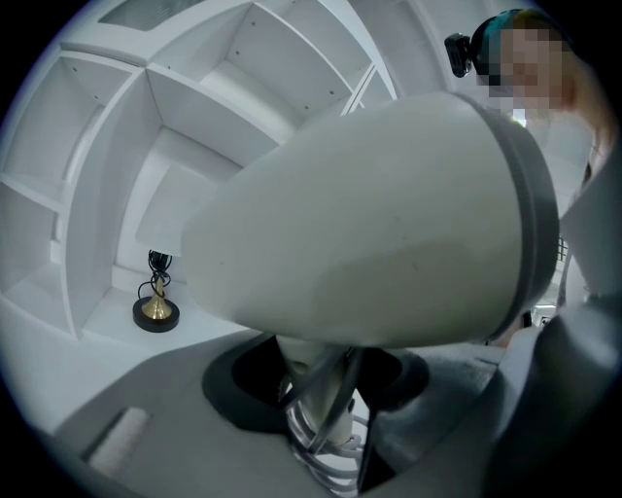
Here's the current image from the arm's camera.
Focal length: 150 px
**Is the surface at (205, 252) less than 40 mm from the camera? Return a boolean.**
False

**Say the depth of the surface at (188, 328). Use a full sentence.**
The z-distance from the camera to the surface at (188, 328) is 300 mm.

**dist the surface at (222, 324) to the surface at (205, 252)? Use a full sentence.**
The surface at (222, 324) and the surface at (205, 252) are 450 mm apart.

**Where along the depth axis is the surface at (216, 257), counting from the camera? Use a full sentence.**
Looking through the camera, the surface at (216, 257) is about 77 mm away.

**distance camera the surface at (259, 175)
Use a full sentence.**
The surface at (259, 175) sits 65 mm from the camera.

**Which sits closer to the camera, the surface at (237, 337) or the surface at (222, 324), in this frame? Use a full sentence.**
Measured from the camera, the closer of the surface at (237, 337) and the surface at (222, 324) is the surface at (237, 337).

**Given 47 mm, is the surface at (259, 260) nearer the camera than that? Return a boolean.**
False

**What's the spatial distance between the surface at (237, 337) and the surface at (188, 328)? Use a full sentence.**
distance from the surface at (237, 337) to the surface at (188, 328) is roughly 402 mm

